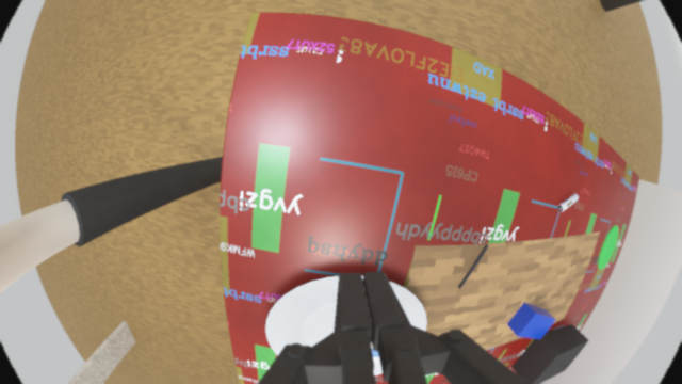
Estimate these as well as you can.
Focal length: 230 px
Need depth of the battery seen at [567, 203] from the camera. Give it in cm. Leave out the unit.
20.4
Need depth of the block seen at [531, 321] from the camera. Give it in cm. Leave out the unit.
21.8
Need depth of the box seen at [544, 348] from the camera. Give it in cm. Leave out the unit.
24.0
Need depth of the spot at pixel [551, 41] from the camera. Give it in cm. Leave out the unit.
71.3
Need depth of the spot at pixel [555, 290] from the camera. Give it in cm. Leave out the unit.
24.9
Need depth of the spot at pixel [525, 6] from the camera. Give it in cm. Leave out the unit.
67.3
